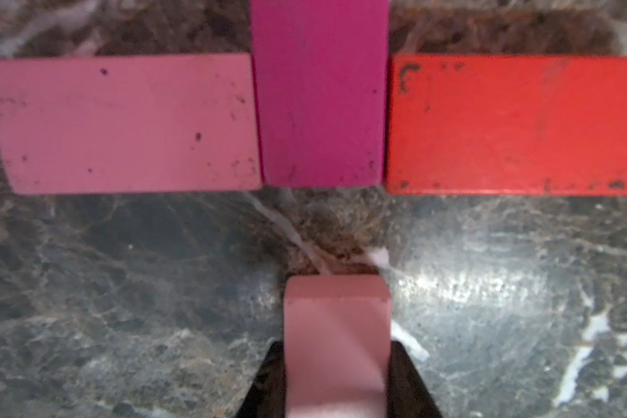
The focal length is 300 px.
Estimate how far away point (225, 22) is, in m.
0.076
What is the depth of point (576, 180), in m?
0.073
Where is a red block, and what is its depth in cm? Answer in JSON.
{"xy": [503, 124], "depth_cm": 6.9}
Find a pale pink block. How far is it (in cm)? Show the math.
Position in the image: (138, 122)
Edges: (116, 57), (119, 191)
Span in the image = √((119 - 116)² + (191 - 57)²) = 134 px
Real span ≈ 2.9 cm
Distance from the camera = focal length · real span / span in the image = 300 · 2.9 / 134 = 6.5 cm
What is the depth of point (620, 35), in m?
0.077
